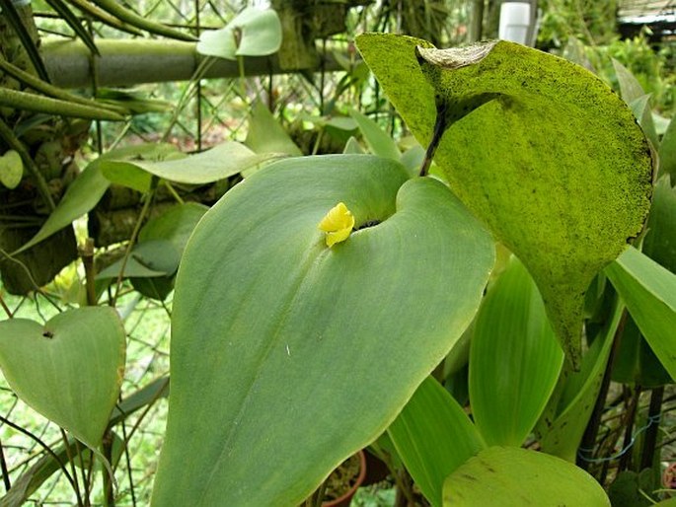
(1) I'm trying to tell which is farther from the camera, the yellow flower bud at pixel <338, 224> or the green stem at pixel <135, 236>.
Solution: green stem
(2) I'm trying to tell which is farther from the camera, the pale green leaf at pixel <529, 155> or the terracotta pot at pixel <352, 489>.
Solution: terracotta pot
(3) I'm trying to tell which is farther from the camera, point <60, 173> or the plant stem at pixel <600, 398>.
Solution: point <60, 173>
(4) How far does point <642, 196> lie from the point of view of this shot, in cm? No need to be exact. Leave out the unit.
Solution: 49
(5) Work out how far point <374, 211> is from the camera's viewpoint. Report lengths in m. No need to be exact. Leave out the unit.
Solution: 0.51
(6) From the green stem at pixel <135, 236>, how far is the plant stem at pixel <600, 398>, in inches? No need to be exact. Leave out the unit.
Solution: 14
